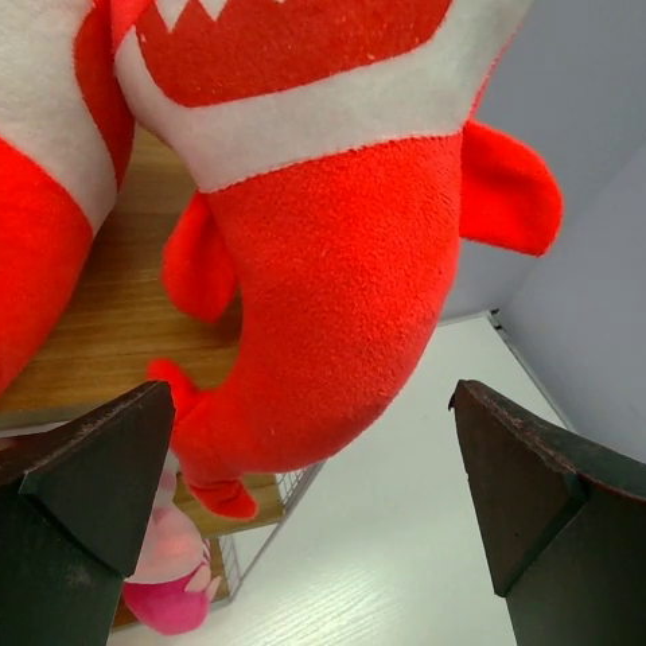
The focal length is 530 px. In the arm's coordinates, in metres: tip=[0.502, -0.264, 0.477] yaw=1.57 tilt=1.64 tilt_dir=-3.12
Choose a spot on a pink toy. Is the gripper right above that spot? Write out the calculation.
Pink toy: at (170, 592)
Going straight down, the gripper lands at: (312, 387)
Offset right in the image ≈ -0.025 m
Offset up in the image ≈ 0.040 m, ignoring height (the point only appears below the landing spot because of the viewpoint)
Image right, in the arm's axes = (cos(yaw), sin(yaw)) = (cos(1.57), sin(1.57)) = (0.001, 1.000)
Image up, in the arm's axes = (-sin(yaw), cos(yaw)) = (-1.000, 0.001)
Move = offset right × image right + offset up × image up = -0.025 × (0.001, 1.000) + 0.040 × (-1.000, 0.001) = (-0.040, -0.025) m
Goal = tip + move = (0.502, -0.264) + (-0.040, -0.025) = (0.462, -0.289) m
Distance to move = √((-0.040)² + (-0.025)²) = 0.047 m
Lined up (within 0.02 m)? 0.047 ≥ 0.02, so no
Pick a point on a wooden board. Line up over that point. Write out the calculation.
Wooden board: at (121, 323)
Going straight down, the gripper lands at: (312, 387)
Offset right in the image ≈ -0.064 m
Offset up in the image ≈ 0.044 m
Image right, in the arm's axes = (cos(yaw), sin(yaw)) = (cos(1.57), sin(1.57)) = (0.001, 1.000)
Image up, in the arm's axes = (-sin(yaw), cos(yaw)) = (-1.000, 0.001)
Move = offset right × image right + offset up × image up = -0.064 × (0.001, 1.000) + 0.044 × (-1.000, 0.001) = (-0.044, -0.064) m
Goal = tip + move = (0.502, -0.264) + (-0.044, -0.064) = (0.458, -0.328) m
Distance to move = √((-0.044)² + (-0.064)²) = 0.078 m
Lined up before moving (within 0.02 m)? 0.078 ≥ 0.02, so no
